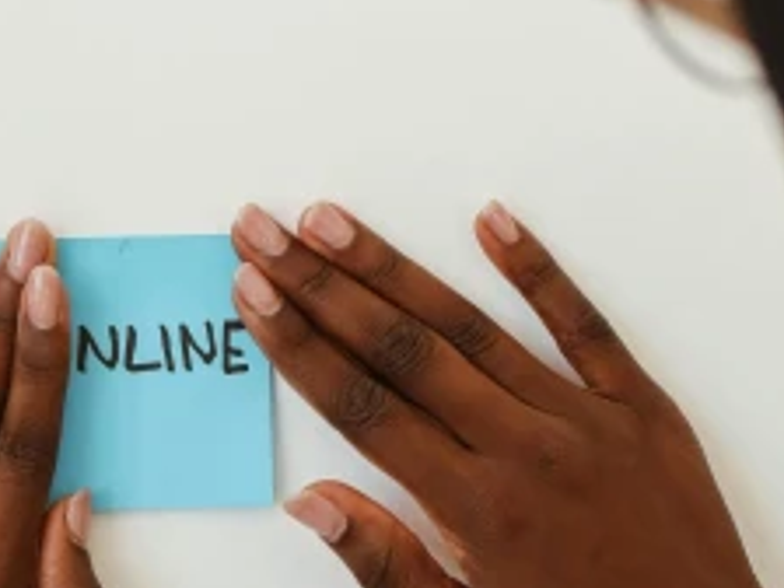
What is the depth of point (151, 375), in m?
0.753
